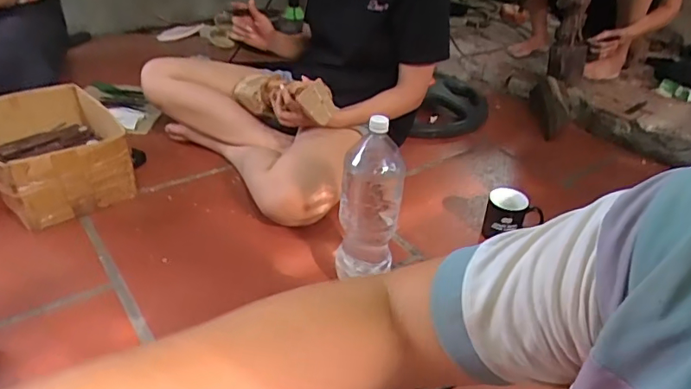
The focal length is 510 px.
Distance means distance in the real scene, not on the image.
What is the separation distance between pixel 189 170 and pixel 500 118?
89.9 centimetres

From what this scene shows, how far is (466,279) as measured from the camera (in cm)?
29.0

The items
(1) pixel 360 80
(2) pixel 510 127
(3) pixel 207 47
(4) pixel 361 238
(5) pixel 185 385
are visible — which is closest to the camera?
(5) pixel 185 385

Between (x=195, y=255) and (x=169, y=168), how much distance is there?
40.5cm

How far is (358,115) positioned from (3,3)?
99.2 cm

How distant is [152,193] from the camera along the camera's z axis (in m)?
1.142

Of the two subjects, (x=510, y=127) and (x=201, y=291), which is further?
(x=510, y=127)

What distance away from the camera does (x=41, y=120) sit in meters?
1.230

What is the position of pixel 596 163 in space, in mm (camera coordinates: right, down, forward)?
(687, -84, 1374)

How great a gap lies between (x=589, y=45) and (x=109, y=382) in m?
1.623

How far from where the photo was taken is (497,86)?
164.5 centimetres

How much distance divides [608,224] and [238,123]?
43.40 inches

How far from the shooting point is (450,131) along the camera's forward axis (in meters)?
1.455

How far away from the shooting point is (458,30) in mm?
1985

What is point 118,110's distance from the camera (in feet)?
4.610

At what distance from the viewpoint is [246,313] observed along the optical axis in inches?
11.77

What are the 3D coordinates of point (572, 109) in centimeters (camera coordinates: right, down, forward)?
(67.2, -25.2, 148.7)

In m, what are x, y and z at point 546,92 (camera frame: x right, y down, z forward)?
(0.625, -0.320, 1.574)

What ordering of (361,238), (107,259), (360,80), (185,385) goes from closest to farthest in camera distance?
(185,385) → (361,238) → (107,259) → (360,80)

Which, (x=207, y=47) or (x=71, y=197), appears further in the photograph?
(x=207, y=47)

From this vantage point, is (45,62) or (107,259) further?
(45,62)

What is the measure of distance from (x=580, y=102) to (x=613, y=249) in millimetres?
1418

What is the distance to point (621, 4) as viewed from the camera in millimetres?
1627
